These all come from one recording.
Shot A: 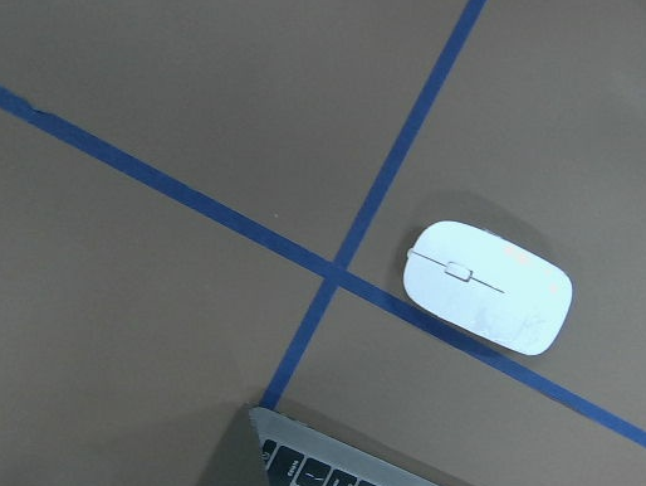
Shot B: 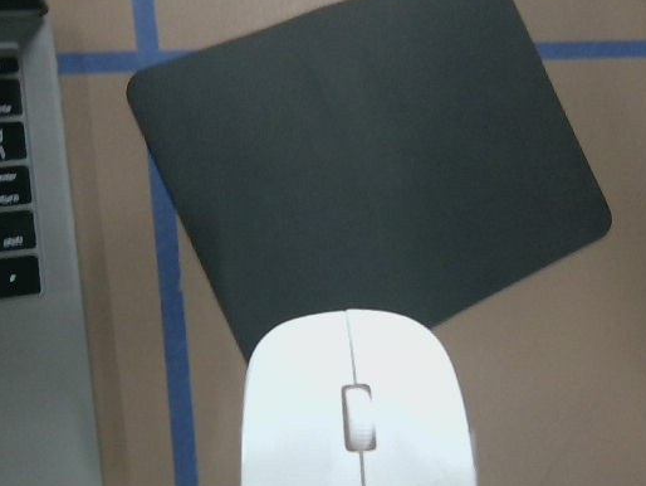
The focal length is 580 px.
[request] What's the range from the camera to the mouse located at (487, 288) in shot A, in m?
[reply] 0.348 m
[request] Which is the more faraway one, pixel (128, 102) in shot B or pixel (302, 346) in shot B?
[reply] pixel (128, 102) in shot B
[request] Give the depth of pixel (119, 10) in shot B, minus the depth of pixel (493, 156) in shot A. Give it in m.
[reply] -0.097 m
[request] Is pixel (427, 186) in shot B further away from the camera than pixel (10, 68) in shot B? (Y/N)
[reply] Y
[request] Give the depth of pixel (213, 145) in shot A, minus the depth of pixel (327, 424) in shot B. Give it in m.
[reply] 0.196 m
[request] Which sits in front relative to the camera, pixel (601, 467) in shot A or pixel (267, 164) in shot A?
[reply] pixel (267, 164) in shot A
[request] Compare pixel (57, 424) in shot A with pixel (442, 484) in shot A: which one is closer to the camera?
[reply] pixel (57, 424) in shot A
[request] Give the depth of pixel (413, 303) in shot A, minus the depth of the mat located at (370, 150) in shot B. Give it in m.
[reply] 0.074 m
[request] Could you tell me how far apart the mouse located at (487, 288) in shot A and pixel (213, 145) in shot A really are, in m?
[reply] 0.180 m
